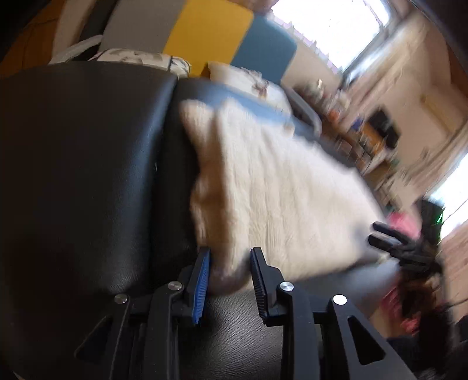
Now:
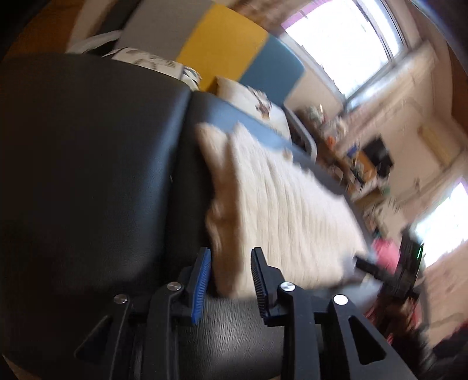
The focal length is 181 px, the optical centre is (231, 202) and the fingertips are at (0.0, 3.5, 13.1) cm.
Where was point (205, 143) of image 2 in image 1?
[188, 121]
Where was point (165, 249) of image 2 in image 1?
[152, 241]
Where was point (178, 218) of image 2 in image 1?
[164, 208]
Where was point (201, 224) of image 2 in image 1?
[186, 208]
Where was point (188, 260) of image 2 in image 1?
[178, 250]
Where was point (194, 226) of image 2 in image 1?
[179, 212]
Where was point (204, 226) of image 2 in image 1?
[189, 210]
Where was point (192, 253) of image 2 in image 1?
[180, 244]
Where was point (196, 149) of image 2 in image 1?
[182, 133]
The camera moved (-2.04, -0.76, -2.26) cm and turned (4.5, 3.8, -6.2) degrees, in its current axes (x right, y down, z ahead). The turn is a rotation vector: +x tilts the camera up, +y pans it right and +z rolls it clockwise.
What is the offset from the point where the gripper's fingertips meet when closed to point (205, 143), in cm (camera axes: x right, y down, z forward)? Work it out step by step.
Same point in image 1: (188, 121)
Lens distortion: too large to triangulate
Estimated depth ≈ 22.8 cm
Right of the camera ≈ -3.4 cm
Down from the camera ≈ -7.8 cm
Offset = (right, down, depth) - fingertips = (-3.4, -7.8, 22.8) - (0.0, 3.5, 13.1) = (-3.4, -11.3, 9.7) cm
Between the fingers? no
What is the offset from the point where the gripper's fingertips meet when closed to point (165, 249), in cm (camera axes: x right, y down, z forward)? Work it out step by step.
Same point in image 1: (152, 241)
Lens distortion: small
With the camera's turn undone = (152, 241) rotated by (-4.5, -3.8, 6.2) degrees = (131, 248)
Shift in x = 131 - 165 = -34 px
Pixels from centre = 131 - 231 = -100 px
Depth = (focal length × move right - pixels from centre × move ahead) / shift = (181 × (-2.04) - (-100) × (-2.26)) / (-34) = (-369.24 - 226) / (-34) = -595.24 / (-34) = 17.5 cm
Right of the camera ≈ -6.9 cm
Down from the camera ≈ 4.9 cm
Offset = (right, down, depth) - fingertips = (-6.9, 4.9, 17.5) - (0.0, 3.5, 13.1) = (-6.9, 1.4, 4.4) cm
Between the fingers? no
